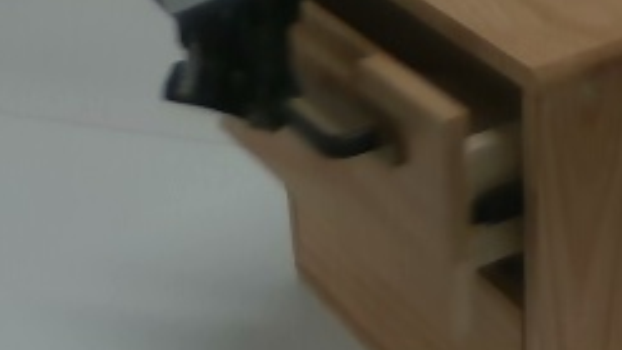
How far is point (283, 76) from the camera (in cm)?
91.1
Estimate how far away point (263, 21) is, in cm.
87.2
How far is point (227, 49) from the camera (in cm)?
83.5
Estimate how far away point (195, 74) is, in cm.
82.4
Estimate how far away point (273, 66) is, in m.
0.906
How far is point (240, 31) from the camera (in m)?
0.833
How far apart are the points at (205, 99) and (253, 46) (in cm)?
4.8
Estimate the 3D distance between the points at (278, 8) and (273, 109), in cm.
6.3
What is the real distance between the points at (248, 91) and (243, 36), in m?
0.047
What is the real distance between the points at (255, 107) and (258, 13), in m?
0.058
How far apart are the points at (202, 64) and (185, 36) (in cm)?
1.8
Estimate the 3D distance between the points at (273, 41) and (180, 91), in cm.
8.5
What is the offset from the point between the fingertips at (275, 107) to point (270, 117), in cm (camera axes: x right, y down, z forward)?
-0.4, 0.7, -2.0
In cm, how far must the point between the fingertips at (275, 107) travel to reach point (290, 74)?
2.5
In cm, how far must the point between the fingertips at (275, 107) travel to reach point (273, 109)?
2.8
